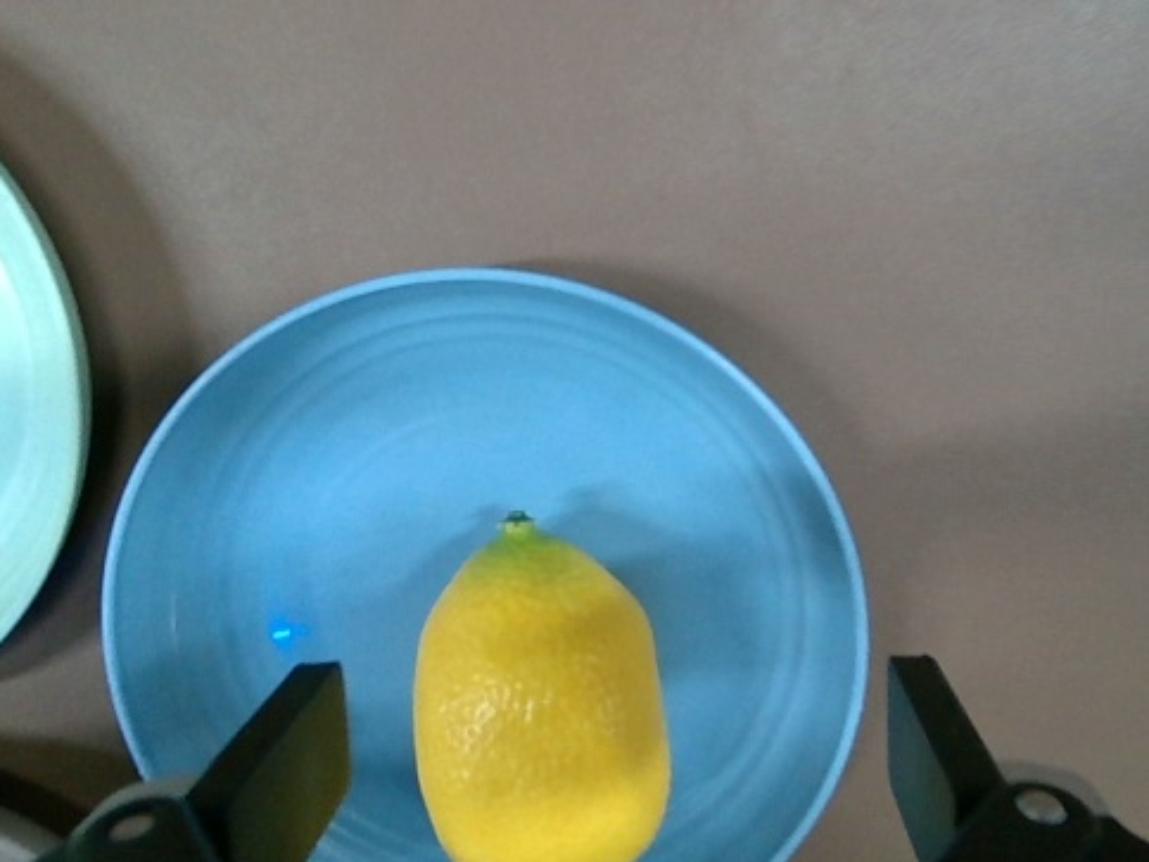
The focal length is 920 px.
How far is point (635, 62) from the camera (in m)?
0.24
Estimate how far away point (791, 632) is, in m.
0.25
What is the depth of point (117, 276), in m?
0.25
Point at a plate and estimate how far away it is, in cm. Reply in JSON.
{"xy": [345, 476], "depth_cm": 25.1}
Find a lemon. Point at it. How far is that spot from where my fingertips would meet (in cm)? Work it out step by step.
Where the fingertips would meet: at (619, 670), depth ≈ 16.4 cm
Lemon: at (542, 715), depth ≈ 20.4 cm
Ahead = object depth - fingertip depth = 20.4 - 16.4 = 4.0 cm
Right of the fingertips ≈ -2.0 cm
Down from the fingertips ≈ 2.5 cm
Straight-line distance = √(ahead² + right² + down²) = √(4.0² + (-2.0)² + 2.5²) = 5.1 cm
